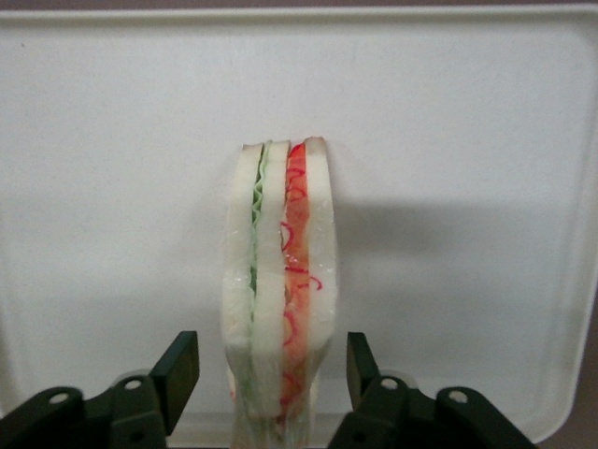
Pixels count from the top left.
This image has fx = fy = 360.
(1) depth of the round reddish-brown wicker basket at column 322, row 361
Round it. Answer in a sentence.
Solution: I can't spot any round reddish-brown wicker basket.
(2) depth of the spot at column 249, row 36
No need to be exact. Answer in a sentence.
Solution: The spot at column 249, row 36 has a depth from the camera of 193 mm.
